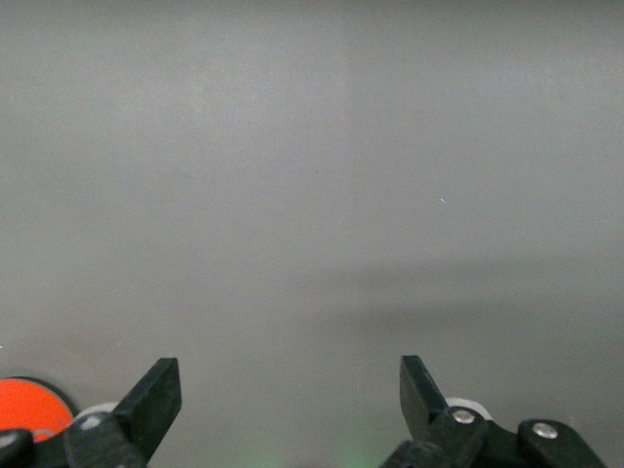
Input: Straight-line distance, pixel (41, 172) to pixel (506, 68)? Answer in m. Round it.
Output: approx. 0.68 m
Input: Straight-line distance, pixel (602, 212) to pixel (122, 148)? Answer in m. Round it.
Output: approx. 0.72 m
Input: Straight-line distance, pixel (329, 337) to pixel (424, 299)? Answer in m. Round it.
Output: approx. 0.16 m
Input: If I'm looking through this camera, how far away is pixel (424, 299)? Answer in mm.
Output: approx. 587 mm
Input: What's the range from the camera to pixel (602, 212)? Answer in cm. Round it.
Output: approx. 57 cm
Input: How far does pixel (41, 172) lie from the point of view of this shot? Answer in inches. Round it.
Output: approx. 21 in
